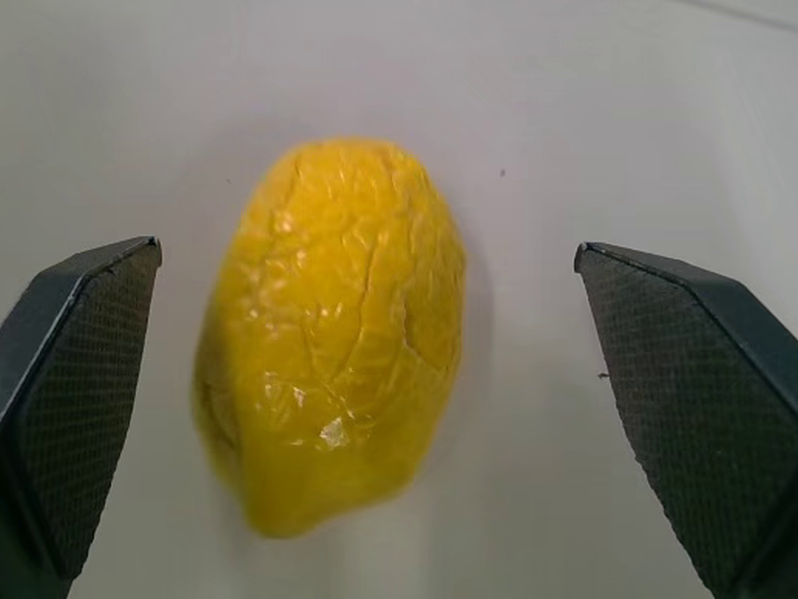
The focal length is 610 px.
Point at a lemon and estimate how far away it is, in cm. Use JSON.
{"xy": [326, 363], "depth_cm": 9.3}
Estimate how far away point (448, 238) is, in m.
0.116
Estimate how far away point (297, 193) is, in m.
0.112
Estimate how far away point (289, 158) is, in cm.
12.5
